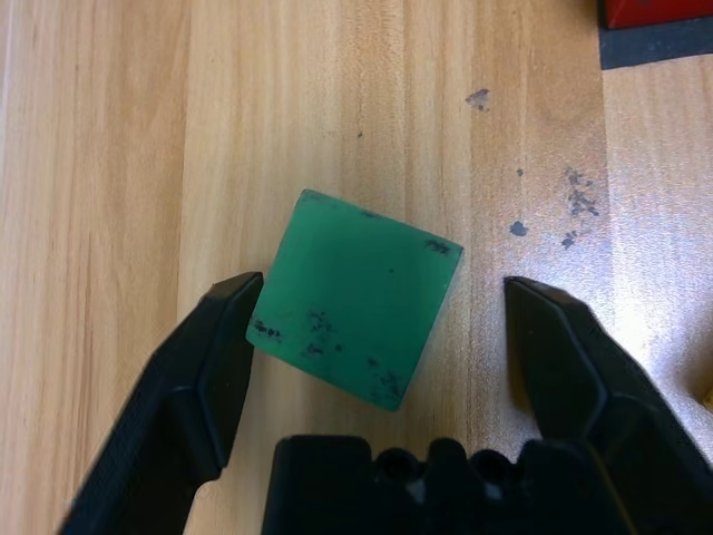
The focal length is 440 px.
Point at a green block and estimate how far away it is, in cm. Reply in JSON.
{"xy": [352, 295], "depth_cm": 9.7}
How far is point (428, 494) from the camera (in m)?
0.059
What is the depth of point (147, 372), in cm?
7.7
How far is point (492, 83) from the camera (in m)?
0.134
